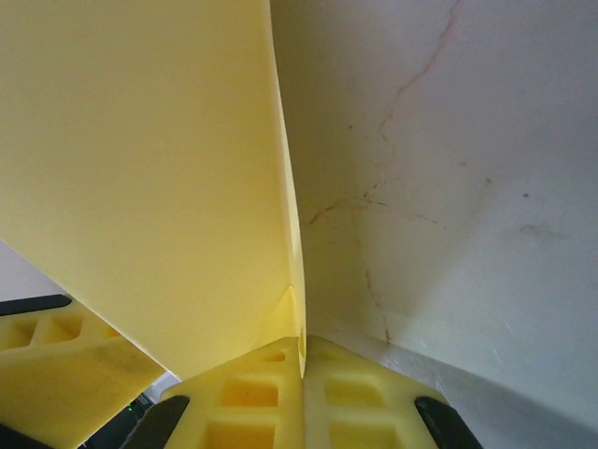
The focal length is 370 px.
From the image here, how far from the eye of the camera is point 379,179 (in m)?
0.075

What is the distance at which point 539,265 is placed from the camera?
59 mm

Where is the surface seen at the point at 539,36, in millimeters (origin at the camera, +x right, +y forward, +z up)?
(32, 48, 25)

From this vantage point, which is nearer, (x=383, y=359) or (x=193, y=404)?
(x=193, y=404)

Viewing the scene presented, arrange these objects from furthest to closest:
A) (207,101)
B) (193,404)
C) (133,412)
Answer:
(133,412)
(207,101)
(193,404)

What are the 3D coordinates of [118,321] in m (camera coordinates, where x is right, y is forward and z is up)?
(-0.050, 0.101, -0.027)

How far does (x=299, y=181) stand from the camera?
3.62 inches

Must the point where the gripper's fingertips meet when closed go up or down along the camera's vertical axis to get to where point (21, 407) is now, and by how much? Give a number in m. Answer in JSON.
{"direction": "down", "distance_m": 0.021}

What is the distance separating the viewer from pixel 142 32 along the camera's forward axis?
8.0cm

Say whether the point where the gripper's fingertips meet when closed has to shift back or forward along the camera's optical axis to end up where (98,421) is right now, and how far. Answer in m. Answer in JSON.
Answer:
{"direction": "forward", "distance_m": 0.030}

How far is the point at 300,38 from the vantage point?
75 millimetres

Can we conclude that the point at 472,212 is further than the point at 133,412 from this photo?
No

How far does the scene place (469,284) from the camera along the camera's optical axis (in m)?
0.069

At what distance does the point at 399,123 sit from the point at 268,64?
34 millimetres

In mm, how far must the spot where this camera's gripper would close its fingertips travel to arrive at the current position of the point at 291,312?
12

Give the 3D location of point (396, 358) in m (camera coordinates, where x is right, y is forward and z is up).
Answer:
(0.025, 0.092, -0.034)

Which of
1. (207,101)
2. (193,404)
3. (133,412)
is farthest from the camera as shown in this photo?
(133,412)

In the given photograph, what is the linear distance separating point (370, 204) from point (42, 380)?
4.17 inches

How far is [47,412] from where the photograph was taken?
11.3 cm

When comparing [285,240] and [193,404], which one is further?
[285,240]

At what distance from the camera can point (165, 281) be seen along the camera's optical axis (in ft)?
0.325

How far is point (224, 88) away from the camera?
8.3 cm

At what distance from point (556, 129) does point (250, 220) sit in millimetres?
66

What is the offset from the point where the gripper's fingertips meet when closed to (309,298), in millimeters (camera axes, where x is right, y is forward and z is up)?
(2, 15, 12)

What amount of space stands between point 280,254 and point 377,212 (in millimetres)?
30

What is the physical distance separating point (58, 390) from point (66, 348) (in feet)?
0.055

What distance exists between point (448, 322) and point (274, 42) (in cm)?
7.0
